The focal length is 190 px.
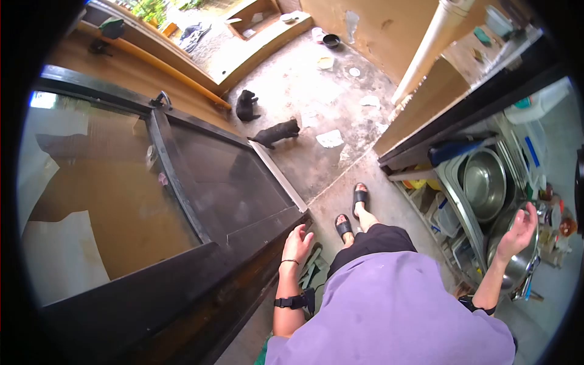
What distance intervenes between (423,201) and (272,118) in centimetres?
139.0

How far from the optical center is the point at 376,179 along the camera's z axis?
1.298m

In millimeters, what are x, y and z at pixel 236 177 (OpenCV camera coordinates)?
(-508, -117, 1357)

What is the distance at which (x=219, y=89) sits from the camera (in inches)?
58.07

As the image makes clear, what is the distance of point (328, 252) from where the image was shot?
54.18 inches

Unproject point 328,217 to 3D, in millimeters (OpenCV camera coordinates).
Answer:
(181, 184, 1380)

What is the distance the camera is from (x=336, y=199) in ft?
4.500

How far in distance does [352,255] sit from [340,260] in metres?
0.059

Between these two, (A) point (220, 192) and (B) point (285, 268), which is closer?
(B) point (285, 268)

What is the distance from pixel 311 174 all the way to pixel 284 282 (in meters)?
1.054

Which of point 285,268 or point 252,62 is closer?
point 285,268

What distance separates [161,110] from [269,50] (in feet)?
4.483

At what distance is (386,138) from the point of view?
92.5 cm

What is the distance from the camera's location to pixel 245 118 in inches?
59.44

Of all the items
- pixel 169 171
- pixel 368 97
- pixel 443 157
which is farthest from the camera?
pixel 368 97

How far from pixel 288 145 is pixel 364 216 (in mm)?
806

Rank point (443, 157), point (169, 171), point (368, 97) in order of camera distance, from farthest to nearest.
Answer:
point (368, 97) → point (443, 157) → point (169, 171)

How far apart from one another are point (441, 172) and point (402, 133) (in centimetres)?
24.6

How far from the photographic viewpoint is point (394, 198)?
1272 mm

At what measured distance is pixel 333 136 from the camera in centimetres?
140.5

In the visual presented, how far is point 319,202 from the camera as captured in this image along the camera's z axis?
1396mm

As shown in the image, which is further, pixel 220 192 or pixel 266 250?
pixel 220 192

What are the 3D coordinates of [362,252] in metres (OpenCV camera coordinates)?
(0.195, 0.199, 0.581)
